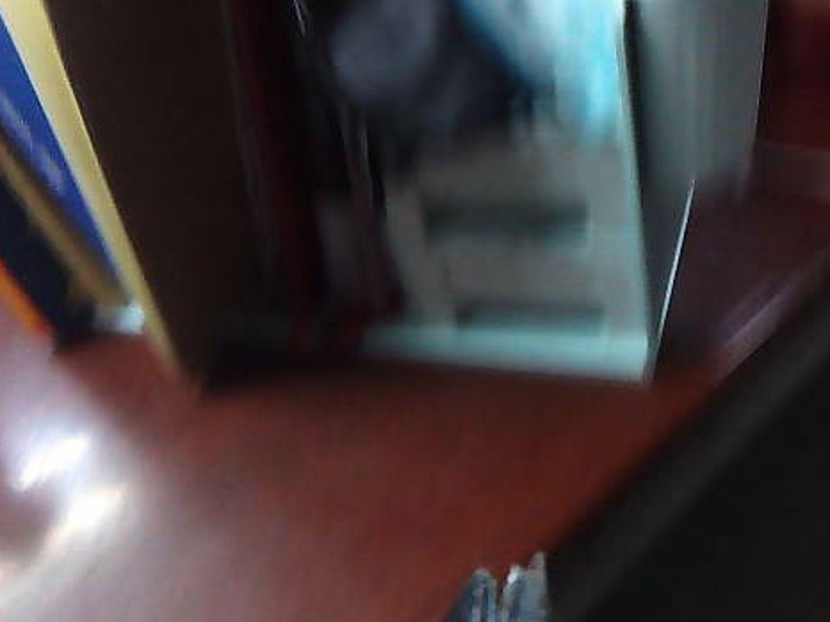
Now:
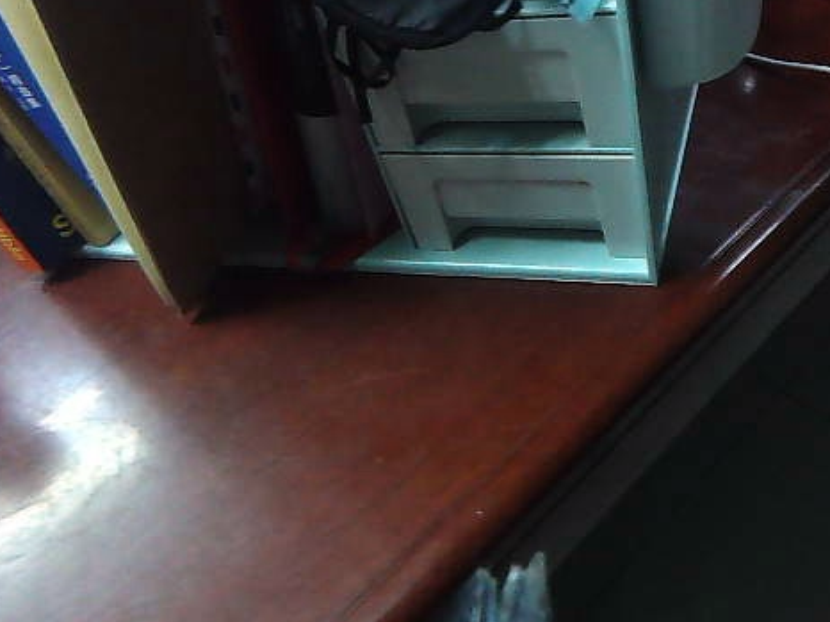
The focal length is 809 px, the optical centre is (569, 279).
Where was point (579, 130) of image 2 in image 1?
[585, 221]
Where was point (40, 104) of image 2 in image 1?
[66, 178]
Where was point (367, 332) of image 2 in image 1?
[371, 408]
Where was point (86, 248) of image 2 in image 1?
[96, 322]
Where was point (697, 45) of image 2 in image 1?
[697, 148]
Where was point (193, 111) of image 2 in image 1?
[215, 191]
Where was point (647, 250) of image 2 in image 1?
[646, 337]
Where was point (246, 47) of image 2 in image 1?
[271, 134]
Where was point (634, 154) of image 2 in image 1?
[636, 246]
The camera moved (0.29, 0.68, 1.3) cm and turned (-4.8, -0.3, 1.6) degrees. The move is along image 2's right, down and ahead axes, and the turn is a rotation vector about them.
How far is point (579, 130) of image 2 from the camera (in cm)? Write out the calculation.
Match in image 1: (585, 221)
Lens distortion: small
Without the rotation = (585, 221) rotated by (4.8, 0.3, -1.6) degrees = (587, 152)
Disparity in y = 152 - 130 = 22 px
Pixels from centre = 152 - 279 = -127 px
Depth = (focal length · move down - pixels from centre · move ahead) / disparity = (809 · 0.68 - (-127) · 1.3) / 22 = (550.12 - (-165.1)) / 22 = 715.22 / 22 = 32.5 cm
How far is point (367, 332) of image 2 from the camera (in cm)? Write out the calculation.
Match in image 1: (371, 408)
Lens distortion: small
Without the rotation = (371, 408) rotated by (4.8, 0.3, -1.6) degrees = (380, 344)
Disparity in x = 380 - 367 = 13 px
Pixels from centre = 380 - 569 = -189 px
Depth = (focal length · move right - pixels from centre · move ahead) / disparity = (809 · 0.29 - (-189) · 1.3) / 13 = (234.61 - (-245.7)) / 13 = 480.31 / 13 = 36.9 cm
